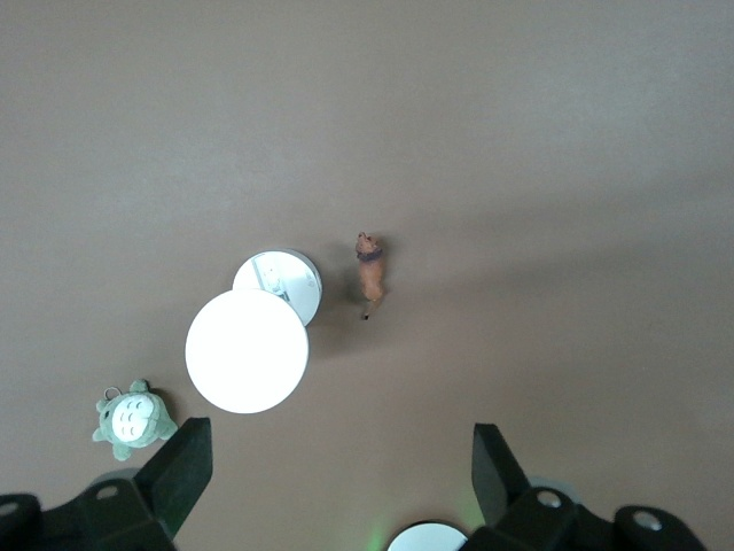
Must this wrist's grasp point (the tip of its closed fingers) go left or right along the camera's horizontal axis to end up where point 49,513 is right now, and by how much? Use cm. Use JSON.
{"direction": "left", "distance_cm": 6.7}

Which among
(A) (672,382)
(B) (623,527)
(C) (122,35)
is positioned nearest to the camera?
(B) (623,527)

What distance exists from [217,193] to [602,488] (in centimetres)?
74.2

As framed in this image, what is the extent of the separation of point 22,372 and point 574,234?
2.706 ft

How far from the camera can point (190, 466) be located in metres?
0.135

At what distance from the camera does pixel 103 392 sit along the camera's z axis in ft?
2.162

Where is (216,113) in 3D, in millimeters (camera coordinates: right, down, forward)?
(-203, -220, 582)

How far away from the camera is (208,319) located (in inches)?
16.55

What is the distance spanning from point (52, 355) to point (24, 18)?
44.8 cm

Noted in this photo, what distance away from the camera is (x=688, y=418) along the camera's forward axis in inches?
26.85

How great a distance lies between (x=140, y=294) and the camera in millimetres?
630

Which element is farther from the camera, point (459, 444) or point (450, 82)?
point (459, 444)

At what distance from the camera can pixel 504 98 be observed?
1.916ft

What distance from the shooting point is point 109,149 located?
59.0cm

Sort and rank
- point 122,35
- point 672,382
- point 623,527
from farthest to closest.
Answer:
point 672,382 > point 122,35 > point 623,527

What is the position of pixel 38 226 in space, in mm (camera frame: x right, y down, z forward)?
(-459, -74, 608)

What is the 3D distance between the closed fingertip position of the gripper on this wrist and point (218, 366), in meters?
0.286

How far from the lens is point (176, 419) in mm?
670

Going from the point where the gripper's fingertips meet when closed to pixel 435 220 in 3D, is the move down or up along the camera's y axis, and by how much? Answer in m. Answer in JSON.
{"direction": "up", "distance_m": 0.144}

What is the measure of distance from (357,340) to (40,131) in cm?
50.9

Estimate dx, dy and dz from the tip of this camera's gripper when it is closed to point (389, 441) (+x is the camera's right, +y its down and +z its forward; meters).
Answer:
(0.039, 0.185, 0.518)

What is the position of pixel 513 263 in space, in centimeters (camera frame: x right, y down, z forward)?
(20.2, -2.4, 62.9)

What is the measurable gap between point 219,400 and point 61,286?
379 millimetres

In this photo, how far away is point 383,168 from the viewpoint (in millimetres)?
600

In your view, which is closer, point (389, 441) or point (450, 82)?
point (450, 82)

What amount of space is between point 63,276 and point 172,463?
63.0 cm

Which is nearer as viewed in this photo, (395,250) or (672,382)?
(395,250)
